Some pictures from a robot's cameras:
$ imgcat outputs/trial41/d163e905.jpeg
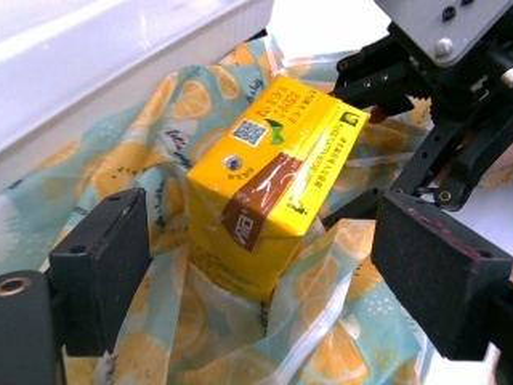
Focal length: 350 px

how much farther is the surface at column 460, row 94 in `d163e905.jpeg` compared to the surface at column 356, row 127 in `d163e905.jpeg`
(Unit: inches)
1.8 inches
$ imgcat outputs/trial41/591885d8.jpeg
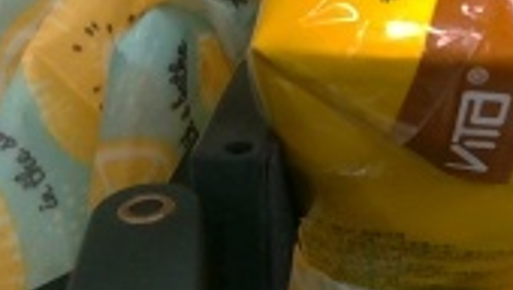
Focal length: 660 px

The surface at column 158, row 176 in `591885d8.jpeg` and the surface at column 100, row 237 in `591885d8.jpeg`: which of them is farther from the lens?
the surface at column 158, row 176 in `591885d8.jpeg`
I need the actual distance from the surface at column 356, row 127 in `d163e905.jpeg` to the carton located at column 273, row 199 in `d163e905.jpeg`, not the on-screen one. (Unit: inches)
1.8 inches
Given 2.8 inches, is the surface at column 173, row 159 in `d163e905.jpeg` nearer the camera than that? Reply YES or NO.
NO
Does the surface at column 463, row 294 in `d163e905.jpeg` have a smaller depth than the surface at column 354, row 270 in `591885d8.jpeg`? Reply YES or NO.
YES
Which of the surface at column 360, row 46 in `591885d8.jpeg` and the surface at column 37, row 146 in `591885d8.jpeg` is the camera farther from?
the surface at column 37, row 146 in `591885d8.jpeg`
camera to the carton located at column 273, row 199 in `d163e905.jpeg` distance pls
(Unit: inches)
4.2 inches
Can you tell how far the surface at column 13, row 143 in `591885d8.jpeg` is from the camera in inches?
5.4 inches
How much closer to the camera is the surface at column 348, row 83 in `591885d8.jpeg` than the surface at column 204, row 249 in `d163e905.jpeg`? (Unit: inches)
2.7 inches
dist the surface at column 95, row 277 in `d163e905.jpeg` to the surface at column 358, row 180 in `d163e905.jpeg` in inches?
7.6 inches
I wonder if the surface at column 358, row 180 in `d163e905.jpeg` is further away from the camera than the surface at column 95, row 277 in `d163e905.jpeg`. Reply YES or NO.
YES
